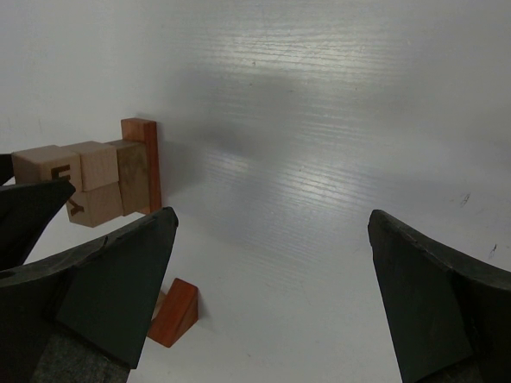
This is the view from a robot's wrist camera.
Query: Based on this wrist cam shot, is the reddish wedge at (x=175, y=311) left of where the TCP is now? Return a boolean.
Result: true
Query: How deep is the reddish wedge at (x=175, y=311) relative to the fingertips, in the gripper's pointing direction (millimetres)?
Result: approx. 26 millimetres
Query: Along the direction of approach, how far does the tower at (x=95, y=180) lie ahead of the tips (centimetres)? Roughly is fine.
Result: approx. 8 centimetres
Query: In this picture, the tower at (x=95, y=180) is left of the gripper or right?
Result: left
